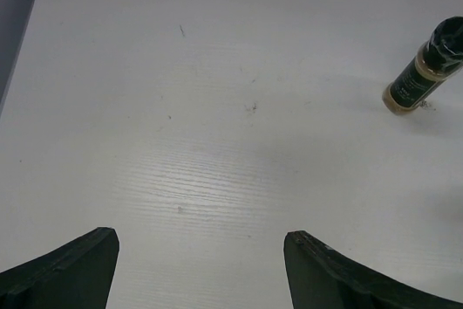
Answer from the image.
Camera distance of the black cap? I need it in mm. Just the number. -> 279
gripper to the black cap: go left or go right? -> right
